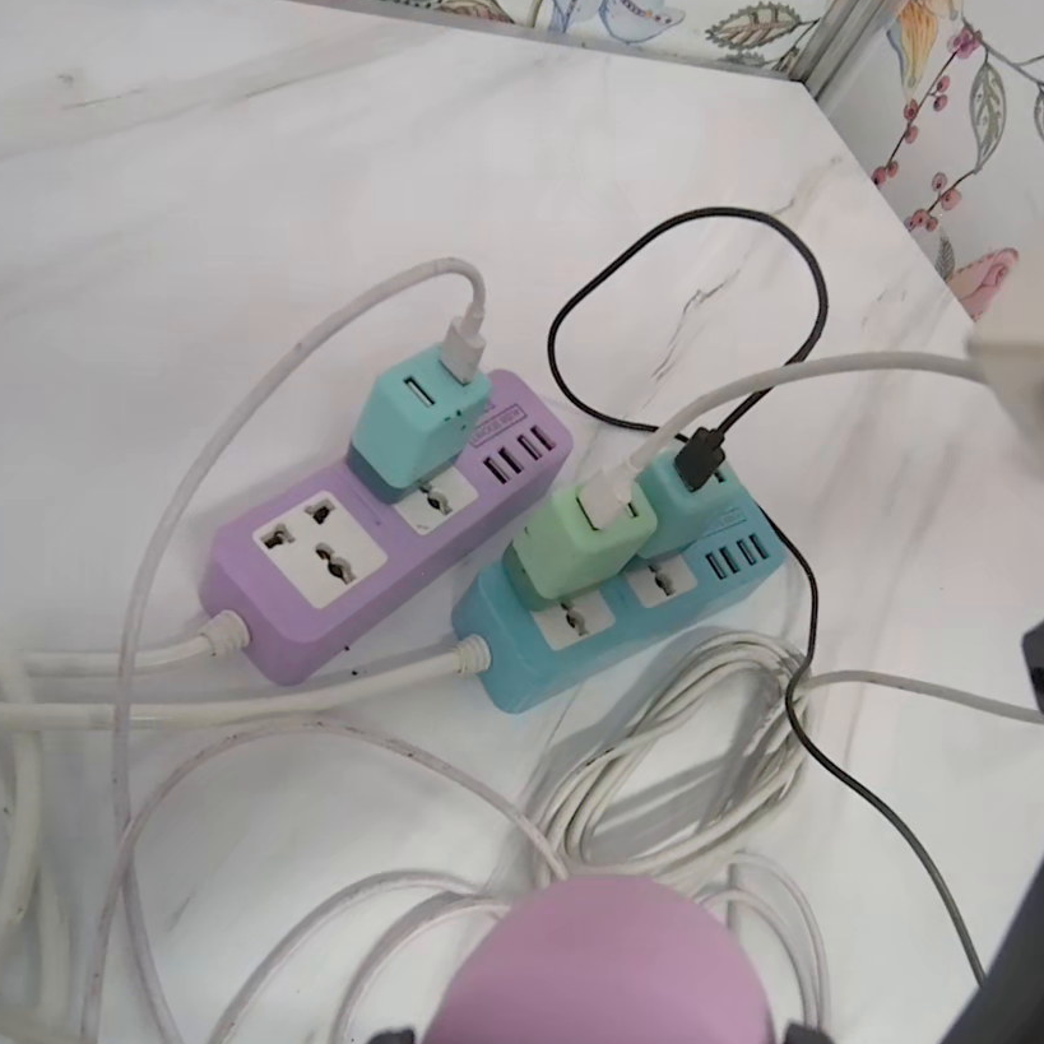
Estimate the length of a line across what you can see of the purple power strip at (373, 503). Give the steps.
True size: about 5.2 cm
Opposite edges: (342, 461), (431, 580)
Size in pixels = sqrt((431 - 342)^2 + (580 - 461)^2) = 149 px
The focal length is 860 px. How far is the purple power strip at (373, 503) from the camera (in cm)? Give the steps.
Depth = focal length * true size / size in pixels = 860 * 5.2 / 149 = 30.0 cm
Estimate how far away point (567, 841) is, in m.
0.309
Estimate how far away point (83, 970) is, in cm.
23.5
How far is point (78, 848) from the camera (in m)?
0.247
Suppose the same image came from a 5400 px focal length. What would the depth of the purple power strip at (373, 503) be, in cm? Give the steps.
Depth = focal length * true size / size in pixels = 5400 * 5.2 / 149 = 188.5 cm
